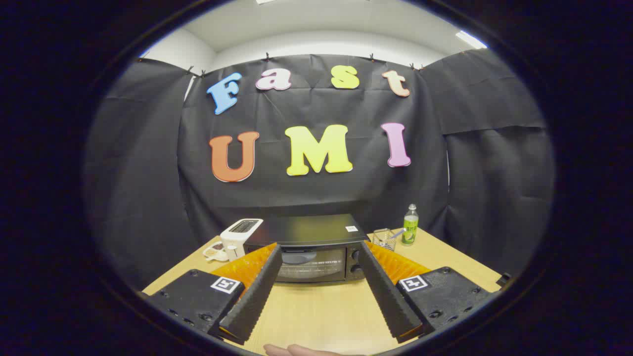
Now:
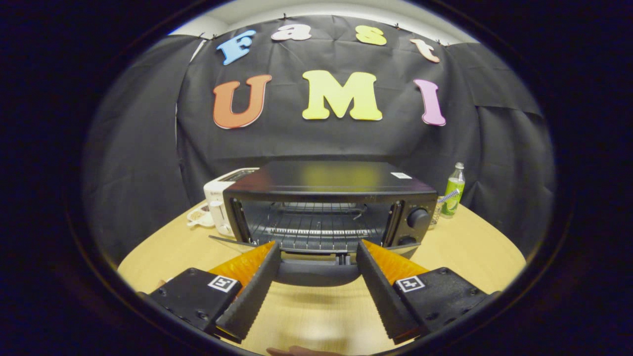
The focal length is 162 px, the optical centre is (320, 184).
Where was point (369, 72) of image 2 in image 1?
[341, 124]
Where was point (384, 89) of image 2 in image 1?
[354, 139]
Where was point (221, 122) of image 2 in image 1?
[220, 175]
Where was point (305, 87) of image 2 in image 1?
[287, 144]
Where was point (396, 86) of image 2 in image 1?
[366, 134]
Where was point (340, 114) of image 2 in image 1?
[317, 170]
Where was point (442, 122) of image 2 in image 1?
[407, 162]
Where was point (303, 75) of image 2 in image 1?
[285, 132]
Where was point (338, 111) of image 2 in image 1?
[315, 167]
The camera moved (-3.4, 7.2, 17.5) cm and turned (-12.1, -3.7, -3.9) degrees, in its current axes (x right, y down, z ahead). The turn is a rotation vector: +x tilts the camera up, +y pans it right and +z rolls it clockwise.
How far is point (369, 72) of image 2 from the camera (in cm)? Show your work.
Same point in image 1: (341, 124)
Lens distortion: too large to triangulate
Estimated depth ≈ 57.5 cm
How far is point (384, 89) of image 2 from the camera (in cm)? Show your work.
Same point in image 1: (354, 139)
Lens distortion: too large to triangulate
Estimated depth ≈ 58.8 cm
